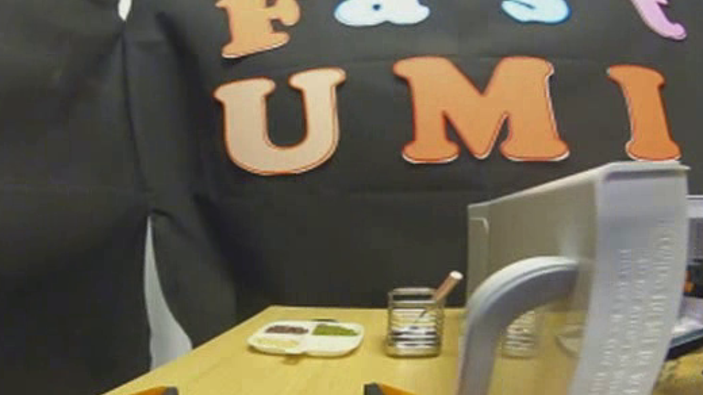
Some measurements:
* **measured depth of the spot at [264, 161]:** 105.5 cm
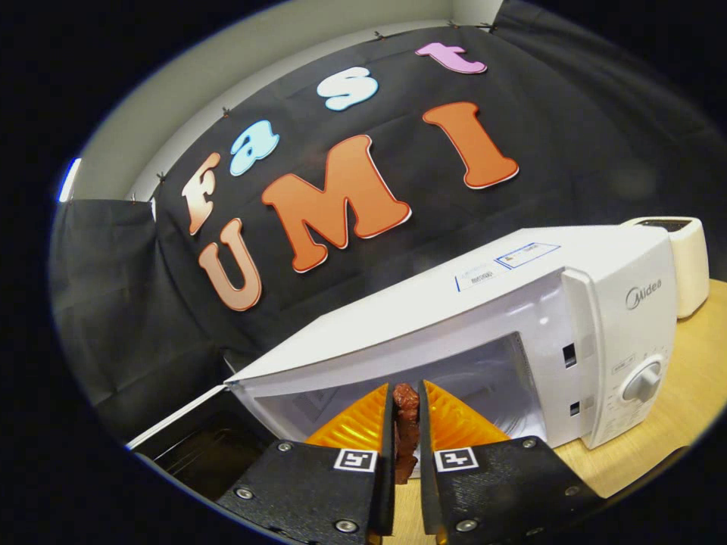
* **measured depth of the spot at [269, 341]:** 74.5 cm
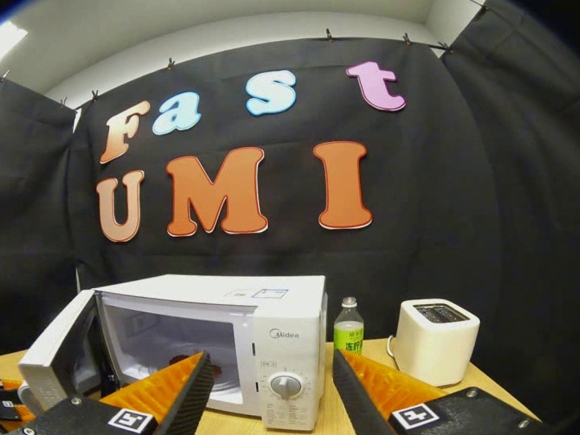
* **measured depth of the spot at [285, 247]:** 73.8 cm
